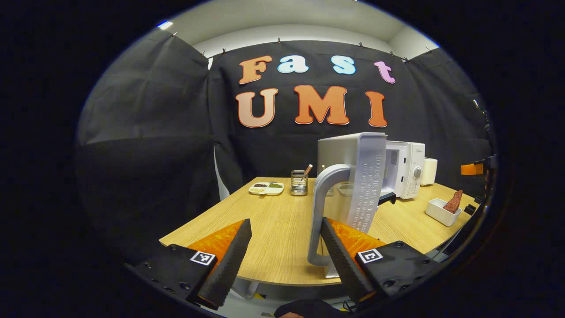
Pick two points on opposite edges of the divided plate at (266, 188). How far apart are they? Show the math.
Physical size ≈ 17.1 cm
Opposite edges: (248, 189), (283, 189)
Size in the image = 283 − 248 = 35 px
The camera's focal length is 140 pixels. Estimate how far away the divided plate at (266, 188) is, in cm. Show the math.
Depth = focal length × physical size / size in the image = 140 × 17.1 / 35 = 68.4 cm
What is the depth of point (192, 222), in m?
0.332
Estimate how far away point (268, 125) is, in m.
0.955
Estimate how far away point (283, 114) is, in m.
0.915
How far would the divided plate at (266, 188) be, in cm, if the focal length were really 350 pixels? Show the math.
Depth = focal length × physical size / size in the image = 350 × 17.1 / 35 = 171.0 cm
